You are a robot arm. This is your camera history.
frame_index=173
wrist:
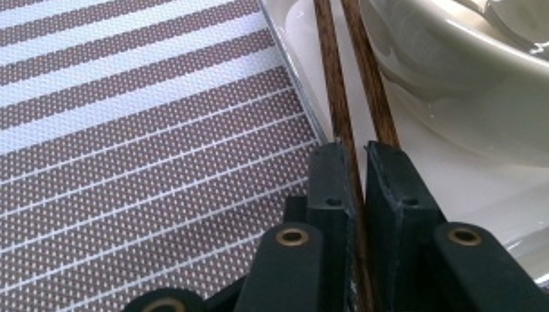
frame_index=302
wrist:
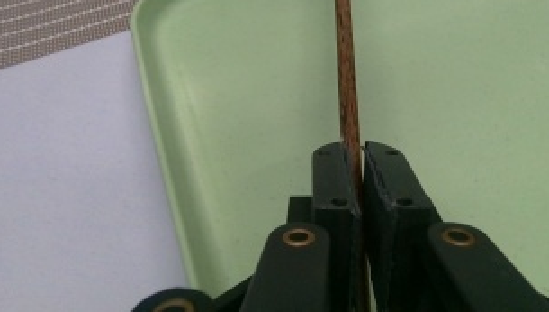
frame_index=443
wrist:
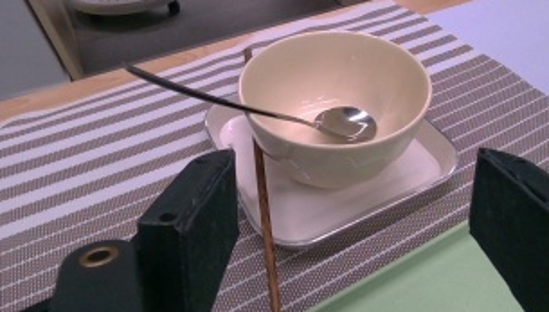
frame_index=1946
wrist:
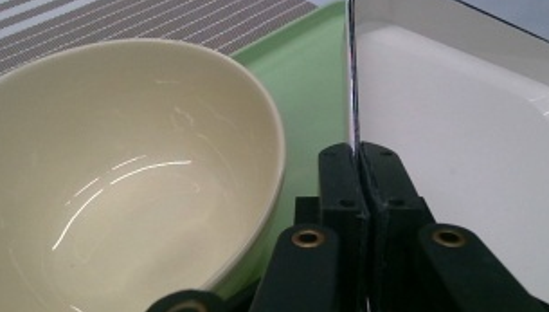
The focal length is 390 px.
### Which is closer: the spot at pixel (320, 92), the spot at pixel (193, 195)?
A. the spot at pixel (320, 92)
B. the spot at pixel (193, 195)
B

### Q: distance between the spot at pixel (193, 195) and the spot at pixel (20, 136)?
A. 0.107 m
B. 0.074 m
B

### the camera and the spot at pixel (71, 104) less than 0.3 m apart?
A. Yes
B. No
A

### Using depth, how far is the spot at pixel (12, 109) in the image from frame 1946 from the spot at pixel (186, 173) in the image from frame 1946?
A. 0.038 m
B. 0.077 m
B

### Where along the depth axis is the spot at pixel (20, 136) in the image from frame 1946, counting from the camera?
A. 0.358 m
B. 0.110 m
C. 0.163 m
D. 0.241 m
C

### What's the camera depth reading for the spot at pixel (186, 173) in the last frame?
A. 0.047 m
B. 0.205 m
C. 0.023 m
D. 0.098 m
B

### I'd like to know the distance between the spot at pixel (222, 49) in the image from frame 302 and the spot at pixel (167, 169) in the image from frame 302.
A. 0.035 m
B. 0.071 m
B

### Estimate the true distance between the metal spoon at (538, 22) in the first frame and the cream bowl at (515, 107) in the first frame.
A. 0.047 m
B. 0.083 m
B

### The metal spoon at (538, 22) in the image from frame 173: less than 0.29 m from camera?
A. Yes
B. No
A

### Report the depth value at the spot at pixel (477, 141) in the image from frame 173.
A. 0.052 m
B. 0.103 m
B

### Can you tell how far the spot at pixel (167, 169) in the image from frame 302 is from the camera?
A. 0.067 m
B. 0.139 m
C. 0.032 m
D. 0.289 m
B

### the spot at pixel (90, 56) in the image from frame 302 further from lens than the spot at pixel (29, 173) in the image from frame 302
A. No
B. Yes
B

